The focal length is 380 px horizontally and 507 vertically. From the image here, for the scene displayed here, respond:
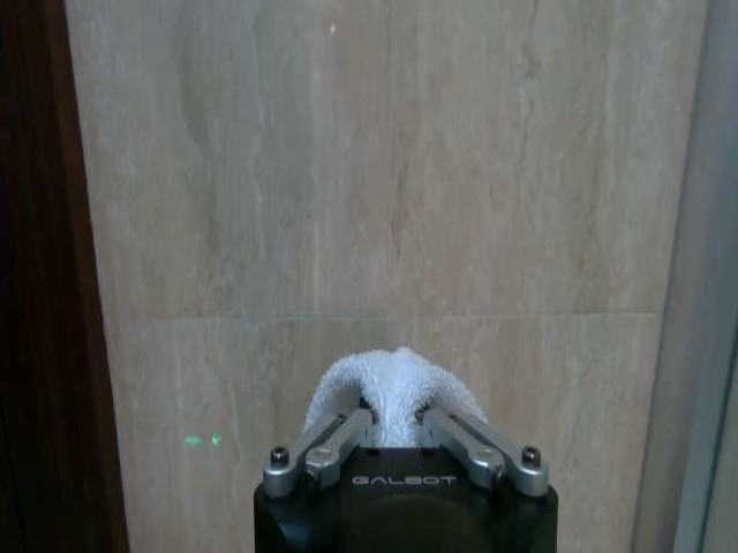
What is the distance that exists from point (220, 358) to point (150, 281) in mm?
87

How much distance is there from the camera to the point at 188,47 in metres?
0.33

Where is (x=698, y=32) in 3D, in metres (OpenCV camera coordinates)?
(0.279, -0.161, 0.321)

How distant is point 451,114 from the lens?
13.24 inches

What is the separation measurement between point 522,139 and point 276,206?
23.1 cm

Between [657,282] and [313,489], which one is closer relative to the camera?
[313,489]

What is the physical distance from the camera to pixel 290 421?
382mm

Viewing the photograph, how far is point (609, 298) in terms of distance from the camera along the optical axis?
0.36 metres

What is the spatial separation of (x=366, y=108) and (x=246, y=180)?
0.396 ft

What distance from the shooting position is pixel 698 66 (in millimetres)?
325

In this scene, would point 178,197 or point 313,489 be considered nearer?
point 313,489

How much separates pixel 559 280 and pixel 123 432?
45.5 cm

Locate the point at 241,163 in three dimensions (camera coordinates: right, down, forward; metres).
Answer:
(-0.121, -0.083, 0.344)

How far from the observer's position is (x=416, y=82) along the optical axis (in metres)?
0.33

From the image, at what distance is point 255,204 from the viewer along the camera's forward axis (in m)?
0.35

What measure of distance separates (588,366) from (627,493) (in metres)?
0.12

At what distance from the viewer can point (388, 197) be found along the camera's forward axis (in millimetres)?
348

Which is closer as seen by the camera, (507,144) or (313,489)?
(313,489)

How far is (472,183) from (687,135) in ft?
0.64

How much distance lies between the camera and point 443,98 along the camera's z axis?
33.4cm

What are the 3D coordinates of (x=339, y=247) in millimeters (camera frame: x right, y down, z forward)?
(-32, -26, 355)
